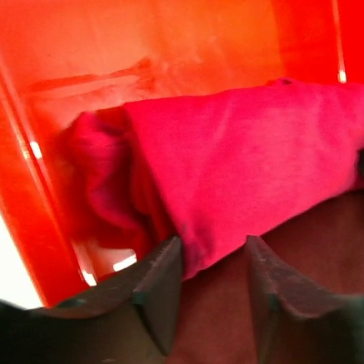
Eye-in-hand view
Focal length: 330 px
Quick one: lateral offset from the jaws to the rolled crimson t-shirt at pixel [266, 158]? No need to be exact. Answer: Maybe 3 centimeters to the right.
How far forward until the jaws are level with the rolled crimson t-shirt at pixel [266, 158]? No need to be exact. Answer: Close to 5 centimeters.
